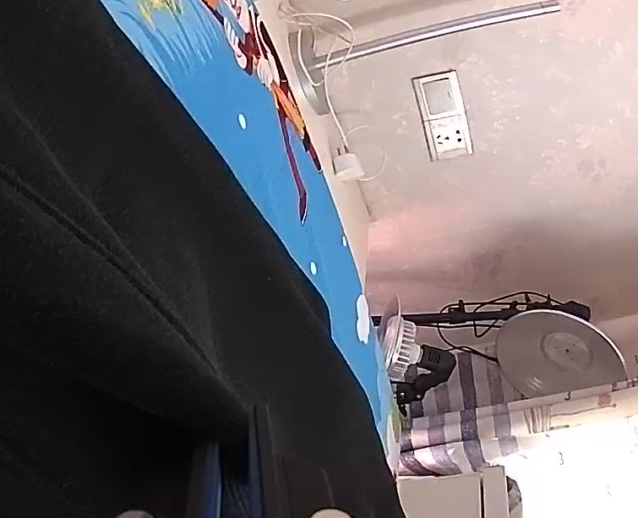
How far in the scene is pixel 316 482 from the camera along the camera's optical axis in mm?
91

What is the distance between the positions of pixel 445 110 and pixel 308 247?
59.1 cm

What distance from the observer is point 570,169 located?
0.978m

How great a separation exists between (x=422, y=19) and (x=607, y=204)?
54.2 centimetres

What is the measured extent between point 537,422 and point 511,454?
0.082 meters

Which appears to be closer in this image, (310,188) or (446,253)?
(310,188)

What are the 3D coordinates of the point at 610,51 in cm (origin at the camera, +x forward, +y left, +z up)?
(83.3, -57.1, 39.8)

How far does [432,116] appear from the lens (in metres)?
0.967

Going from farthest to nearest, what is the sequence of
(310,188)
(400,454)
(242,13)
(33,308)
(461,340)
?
1. (461,340)
2. (400,454)
3. (310,188)
4. (242,13)
5. (33,308)

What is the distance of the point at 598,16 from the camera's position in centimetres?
80.0

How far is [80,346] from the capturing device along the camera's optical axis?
0.108 metres

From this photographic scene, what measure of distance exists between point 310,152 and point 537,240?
2.289 feet

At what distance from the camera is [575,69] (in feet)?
2.848

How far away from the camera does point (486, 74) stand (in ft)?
2.970

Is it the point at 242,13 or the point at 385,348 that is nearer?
the point at 242,13

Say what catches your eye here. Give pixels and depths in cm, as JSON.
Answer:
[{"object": "wall socket", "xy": [447, 124], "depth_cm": 97.2}, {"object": "fan", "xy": [561, 348], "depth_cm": 95.8}]

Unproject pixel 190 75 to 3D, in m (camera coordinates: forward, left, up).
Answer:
(0.331, 0.083, 0.126)

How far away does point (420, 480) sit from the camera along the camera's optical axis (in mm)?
760
